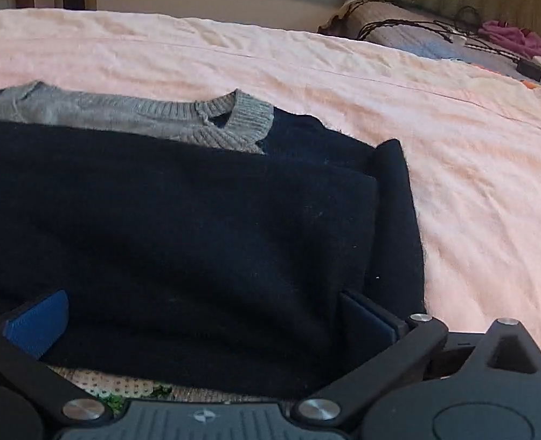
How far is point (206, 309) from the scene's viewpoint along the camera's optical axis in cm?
13.5

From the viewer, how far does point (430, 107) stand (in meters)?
0.341

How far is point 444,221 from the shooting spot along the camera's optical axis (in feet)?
0.686

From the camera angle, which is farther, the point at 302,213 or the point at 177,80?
the point at 177,80

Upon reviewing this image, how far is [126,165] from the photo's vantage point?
0.185 m

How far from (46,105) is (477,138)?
333mm

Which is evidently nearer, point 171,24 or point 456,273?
point 456,273

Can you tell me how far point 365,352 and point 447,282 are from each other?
8.6cm

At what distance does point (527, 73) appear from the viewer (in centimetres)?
78.0

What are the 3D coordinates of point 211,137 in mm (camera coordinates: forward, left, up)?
(230, 34, 48)

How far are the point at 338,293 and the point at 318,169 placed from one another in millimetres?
80

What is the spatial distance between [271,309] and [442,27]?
0.974 meters

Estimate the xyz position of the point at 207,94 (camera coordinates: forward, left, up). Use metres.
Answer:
(0.287, 0.045, 0.093)

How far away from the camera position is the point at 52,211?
15.3 cm

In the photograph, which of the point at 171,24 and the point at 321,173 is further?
the point at 171,24

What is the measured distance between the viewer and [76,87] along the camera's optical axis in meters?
0.280

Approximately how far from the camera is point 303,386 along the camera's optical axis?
0.125 m

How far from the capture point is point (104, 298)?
0.130m

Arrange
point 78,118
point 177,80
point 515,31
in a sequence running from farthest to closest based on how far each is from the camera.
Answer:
point 515,31
point 177,80
point 78,118

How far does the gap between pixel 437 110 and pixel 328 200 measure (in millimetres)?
220

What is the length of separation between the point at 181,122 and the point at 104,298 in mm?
156

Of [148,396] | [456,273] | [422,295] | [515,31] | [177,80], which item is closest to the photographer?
[148,396]

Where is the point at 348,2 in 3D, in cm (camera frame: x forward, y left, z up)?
(103.9, -25.2, 62.5)
